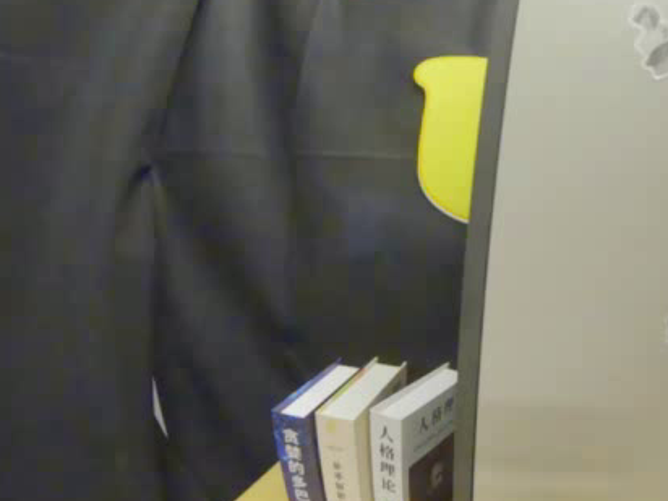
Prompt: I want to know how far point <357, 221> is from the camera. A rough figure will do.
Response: approx. 0.94m

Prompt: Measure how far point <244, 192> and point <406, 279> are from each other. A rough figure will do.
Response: approx. 0.36m

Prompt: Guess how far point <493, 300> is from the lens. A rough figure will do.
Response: approx. 0.36m

